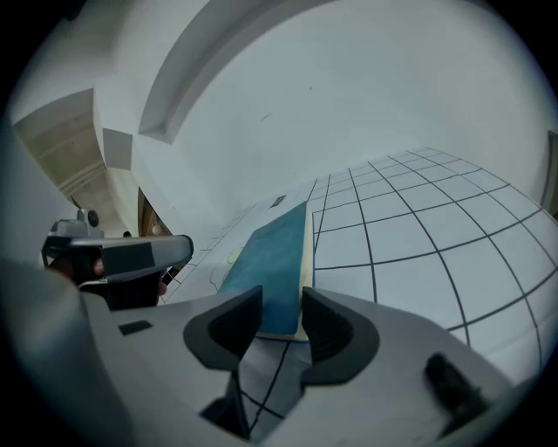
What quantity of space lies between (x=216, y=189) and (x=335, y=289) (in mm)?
733

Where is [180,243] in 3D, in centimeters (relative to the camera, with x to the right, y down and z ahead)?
(-8.9, 1.8, 10.0)

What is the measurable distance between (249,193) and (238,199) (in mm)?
88

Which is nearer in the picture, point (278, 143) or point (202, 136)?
point (278, 143)

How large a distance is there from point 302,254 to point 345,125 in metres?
0.426

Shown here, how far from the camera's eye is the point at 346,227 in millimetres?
178

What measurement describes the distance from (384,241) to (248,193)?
1.918 ft

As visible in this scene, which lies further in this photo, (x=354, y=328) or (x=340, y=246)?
(x=340, y=246)

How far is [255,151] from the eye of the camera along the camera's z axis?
0.483m

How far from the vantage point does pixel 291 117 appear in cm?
36.9

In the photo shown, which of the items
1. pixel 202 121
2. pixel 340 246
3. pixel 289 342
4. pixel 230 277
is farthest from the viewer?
pixel 202 121

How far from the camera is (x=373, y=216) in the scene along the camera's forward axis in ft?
0.540

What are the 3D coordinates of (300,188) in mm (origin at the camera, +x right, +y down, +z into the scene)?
(70, -124, 461)

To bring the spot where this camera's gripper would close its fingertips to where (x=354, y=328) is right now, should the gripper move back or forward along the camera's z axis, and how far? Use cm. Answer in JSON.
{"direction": "back", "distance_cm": 6.3}

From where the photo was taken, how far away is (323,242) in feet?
0.581

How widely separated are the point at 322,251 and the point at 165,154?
0.928 metres

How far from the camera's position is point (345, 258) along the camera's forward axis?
0.136 m

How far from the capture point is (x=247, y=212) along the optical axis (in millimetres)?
565

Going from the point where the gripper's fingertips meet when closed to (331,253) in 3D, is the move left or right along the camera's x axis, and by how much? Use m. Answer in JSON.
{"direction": "right", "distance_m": 0.069}

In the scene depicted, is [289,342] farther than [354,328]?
Yes

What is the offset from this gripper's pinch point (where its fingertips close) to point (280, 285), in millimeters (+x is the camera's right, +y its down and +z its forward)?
(6, 9, 17)

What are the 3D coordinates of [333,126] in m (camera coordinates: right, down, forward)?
(0.166, -0.303, 0.344)

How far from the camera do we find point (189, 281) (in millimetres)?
277

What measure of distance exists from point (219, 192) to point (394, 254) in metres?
0.756

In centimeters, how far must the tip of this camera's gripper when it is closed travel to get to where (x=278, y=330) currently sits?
4.1

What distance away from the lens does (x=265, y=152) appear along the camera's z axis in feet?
1.547

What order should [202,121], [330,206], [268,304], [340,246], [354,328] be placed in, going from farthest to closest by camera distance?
[202,121]
[330,206]
[340,246]
[268,304]
[354,328]
